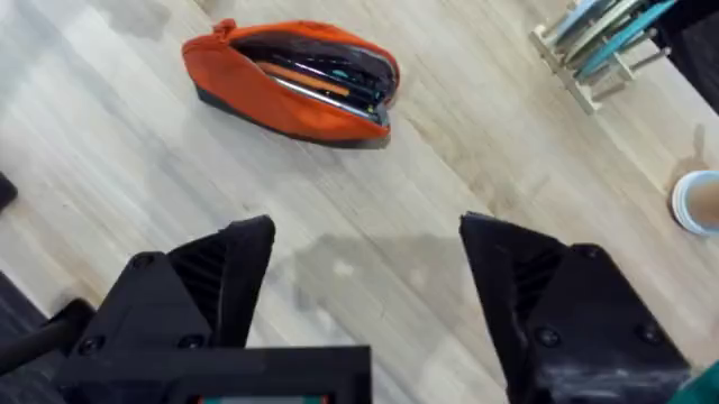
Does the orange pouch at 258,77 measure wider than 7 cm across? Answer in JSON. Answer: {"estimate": true}
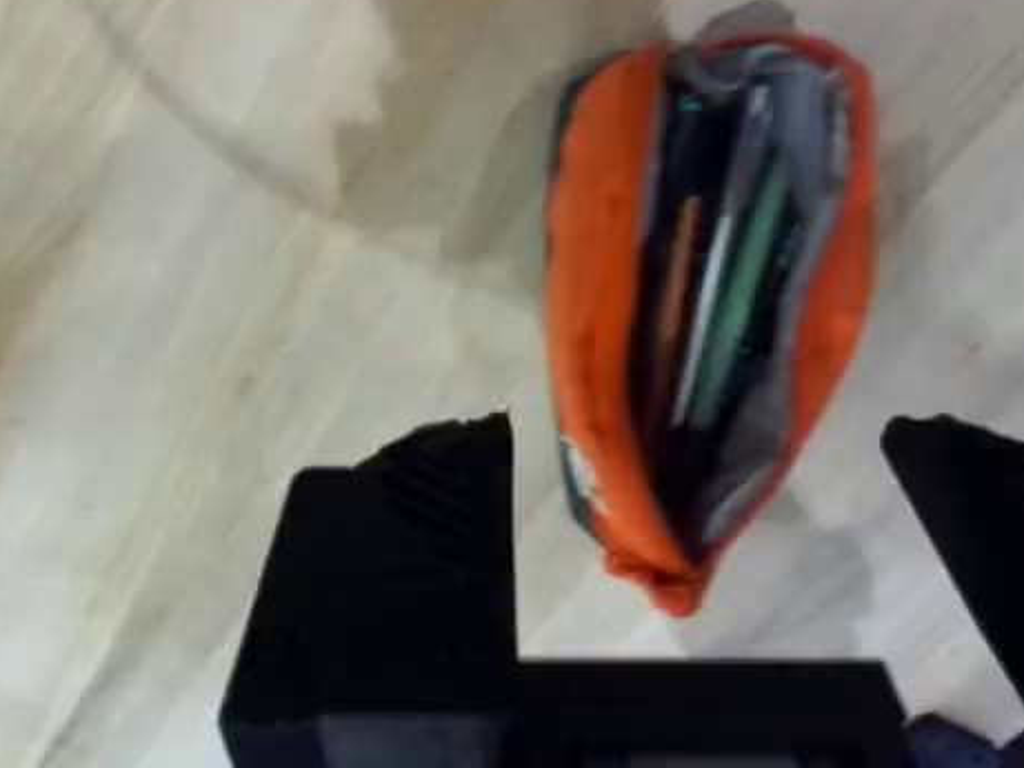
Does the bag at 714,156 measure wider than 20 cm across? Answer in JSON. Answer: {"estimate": false}
